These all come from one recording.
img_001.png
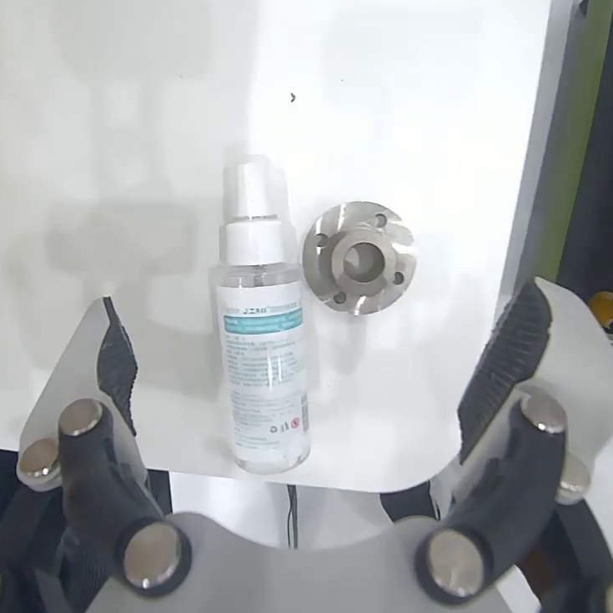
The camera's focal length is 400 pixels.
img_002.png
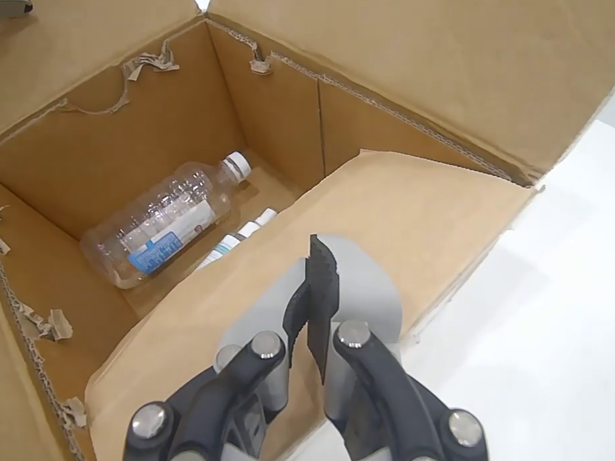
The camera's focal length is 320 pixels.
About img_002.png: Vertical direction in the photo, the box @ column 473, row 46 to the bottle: down.
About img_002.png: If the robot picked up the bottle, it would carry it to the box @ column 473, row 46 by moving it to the right in the frame.
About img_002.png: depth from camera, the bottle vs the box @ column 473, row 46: farther
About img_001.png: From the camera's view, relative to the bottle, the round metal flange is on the right.
